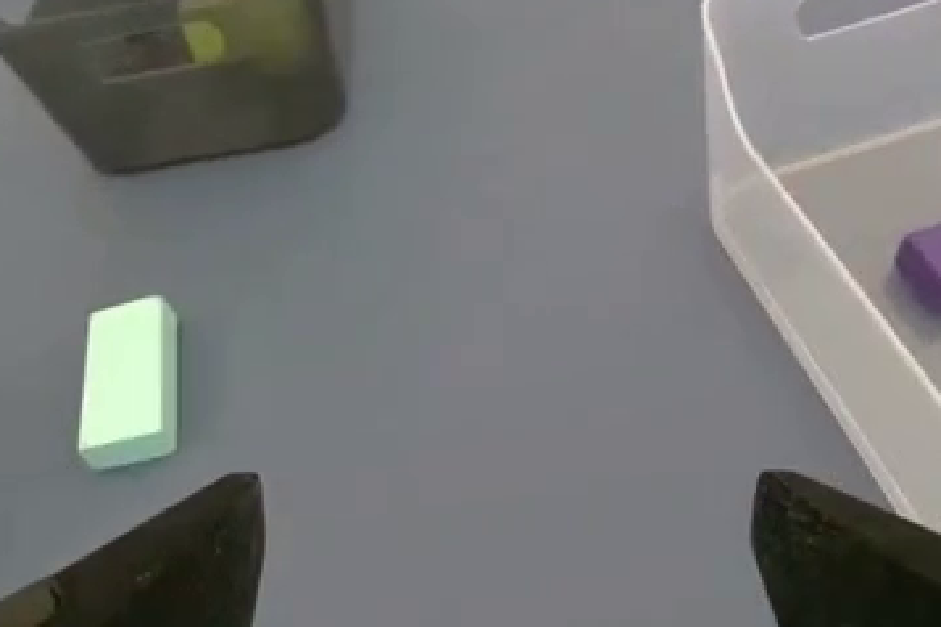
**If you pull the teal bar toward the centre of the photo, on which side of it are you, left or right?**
Right.

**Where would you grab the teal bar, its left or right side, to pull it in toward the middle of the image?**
Right.

